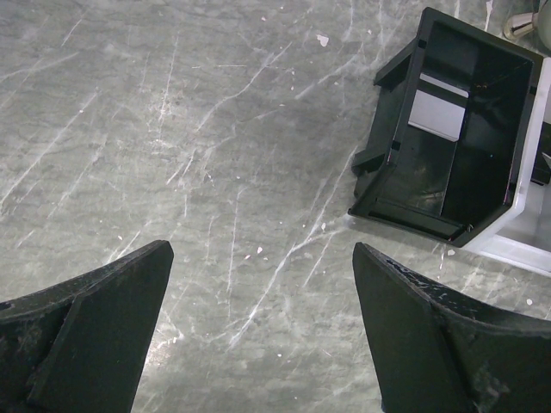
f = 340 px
Question: Please report the distance between the lens and the grey card at <439, 116>.
Answer: around 13.9 inches

Question: Please report the distance between the lens and the spot at <455, 314>.
Answer: around 2.8 inches

Question: Please report the distance between the lens and the spot at <138, 187>.
Answer: around 12.0 inches

Question: Please report the distance between the lens and the spot at <473, 127>.
Answer: around 13.5 inches

